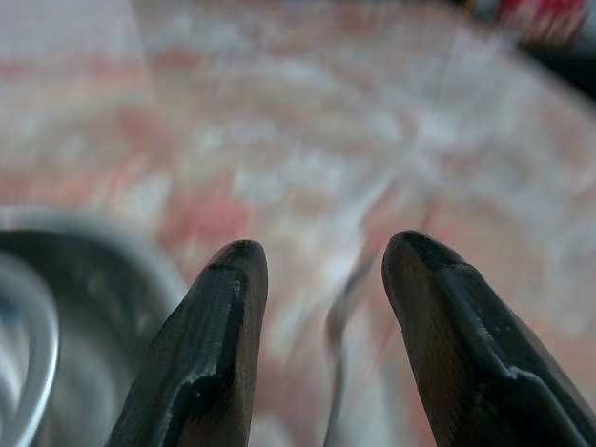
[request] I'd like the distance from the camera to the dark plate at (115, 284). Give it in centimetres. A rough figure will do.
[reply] 14 cm.
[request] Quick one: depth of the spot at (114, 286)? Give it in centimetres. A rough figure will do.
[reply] 14 cm.
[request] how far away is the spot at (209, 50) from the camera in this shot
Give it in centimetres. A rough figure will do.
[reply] 46 cm.
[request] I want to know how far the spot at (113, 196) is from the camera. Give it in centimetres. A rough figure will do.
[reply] 25 cm.
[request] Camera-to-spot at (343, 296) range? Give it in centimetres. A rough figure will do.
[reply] 20 cm.
